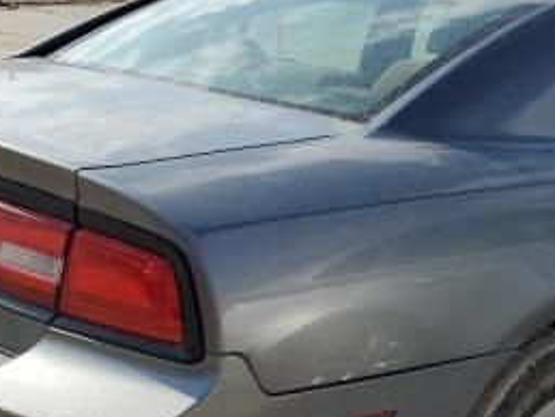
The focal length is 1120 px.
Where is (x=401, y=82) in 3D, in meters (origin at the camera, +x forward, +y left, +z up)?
(2.52, -0.28, 0.28)

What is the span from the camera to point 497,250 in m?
2.21

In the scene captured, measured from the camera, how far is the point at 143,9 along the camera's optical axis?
360cm

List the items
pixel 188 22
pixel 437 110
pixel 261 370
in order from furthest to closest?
pixel 188 22 → pixel 437 110 → pixel 261 370

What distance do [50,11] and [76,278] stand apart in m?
19.1

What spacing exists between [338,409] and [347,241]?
299 millimetres

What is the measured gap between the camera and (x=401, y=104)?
2409mm

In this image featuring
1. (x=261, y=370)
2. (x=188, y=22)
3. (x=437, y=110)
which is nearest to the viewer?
(x=261, y=370)

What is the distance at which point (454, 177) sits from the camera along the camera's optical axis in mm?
2238

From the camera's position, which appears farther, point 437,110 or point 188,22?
point 188,22

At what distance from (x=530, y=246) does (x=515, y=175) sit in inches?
6.4

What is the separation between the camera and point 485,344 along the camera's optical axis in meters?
2.18

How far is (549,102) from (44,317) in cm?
123

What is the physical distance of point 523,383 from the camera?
2.28m

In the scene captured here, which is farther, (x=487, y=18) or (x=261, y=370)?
(x=487, y=18)

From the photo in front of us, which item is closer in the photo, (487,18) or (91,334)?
(91,334)

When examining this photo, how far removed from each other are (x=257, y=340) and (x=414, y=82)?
2.82ft

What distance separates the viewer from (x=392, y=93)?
248cm

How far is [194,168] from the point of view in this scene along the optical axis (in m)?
2.06

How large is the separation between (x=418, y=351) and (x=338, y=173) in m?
0.37

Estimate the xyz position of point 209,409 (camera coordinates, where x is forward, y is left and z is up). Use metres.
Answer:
(1.84, 0.11, -0.33)

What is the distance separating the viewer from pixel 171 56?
302 centimetres

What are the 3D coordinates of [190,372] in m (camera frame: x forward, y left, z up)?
(1.86, 0.14, -0.27)
